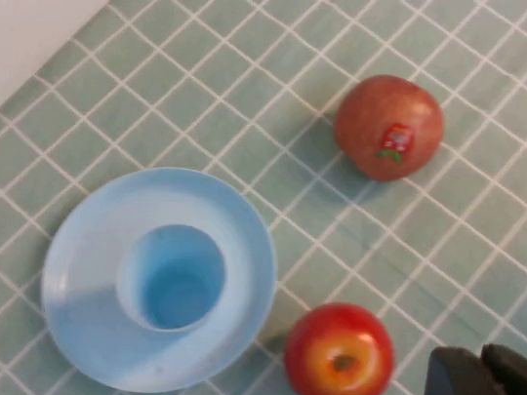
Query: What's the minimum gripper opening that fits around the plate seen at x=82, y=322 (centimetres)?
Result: ~19.2 cm.
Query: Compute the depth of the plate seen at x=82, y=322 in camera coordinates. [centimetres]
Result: ~48.3 cm.
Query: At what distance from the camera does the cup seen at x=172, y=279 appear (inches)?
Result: ~18.6 in.
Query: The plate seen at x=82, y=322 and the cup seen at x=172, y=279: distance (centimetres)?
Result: ~8.2 cm.
